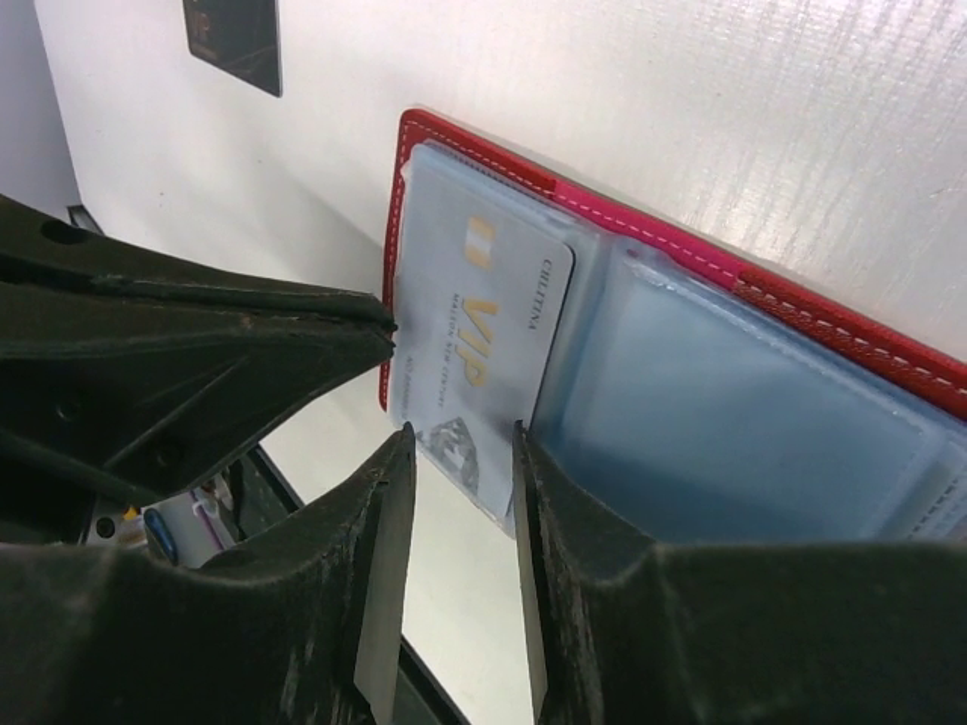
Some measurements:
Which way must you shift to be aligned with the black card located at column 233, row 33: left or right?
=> left
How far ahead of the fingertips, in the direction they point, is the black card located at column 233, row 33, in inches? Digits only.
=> 6.2
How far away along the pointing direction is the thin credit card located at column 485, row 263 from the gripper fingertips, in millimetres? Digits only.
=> 29
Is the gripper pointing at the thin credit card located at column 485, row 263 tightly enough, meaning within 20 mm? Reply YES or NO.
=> NO.
